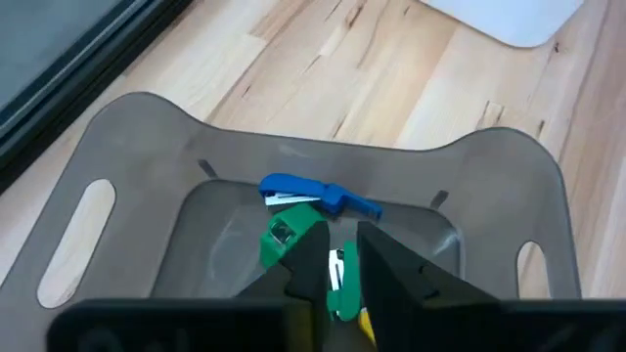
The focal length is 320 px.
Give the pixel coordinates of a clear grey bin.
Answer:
(148, 157)

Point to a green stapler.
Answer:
(290, 238)

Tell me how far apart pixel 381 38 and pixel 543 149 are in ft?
0.574

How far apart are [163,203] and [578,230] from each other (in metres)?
0.247

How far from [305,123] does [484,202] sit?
0.127 metres

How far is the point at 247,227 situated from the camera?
19.8 cm

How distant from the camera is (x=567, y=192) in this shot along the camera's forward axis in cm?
19.3

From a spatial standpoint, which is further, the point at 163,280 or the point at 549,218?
the point at 163,280

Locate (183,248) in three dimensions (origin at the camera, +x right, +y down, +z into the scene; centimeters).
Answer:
(-8.1, 4.3, 19.5)

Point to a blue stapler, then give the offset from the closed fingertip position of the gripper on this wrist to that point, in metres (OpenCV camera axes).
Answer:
(311,192), offset (-0.012, -0.012, 0.073)

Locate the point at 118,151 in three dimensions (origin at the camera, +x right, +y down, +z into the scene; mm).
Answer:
(-95, -14, 152)

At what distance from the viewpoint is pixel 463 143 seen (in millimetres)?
139

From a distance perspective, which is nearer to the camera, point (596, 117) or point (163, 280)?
point (163, 280)

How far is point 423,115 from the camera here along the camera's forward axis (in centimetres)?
22.3

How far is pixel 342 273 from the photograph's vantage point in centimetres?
15.2

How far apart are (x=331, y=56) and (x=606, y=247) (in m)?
0.219

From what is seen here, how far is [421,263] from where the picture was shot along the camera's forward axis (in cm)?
7.3

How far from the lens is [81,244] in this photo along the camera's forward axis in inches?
7.95

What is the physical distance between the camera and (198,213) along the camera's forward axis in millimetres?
204
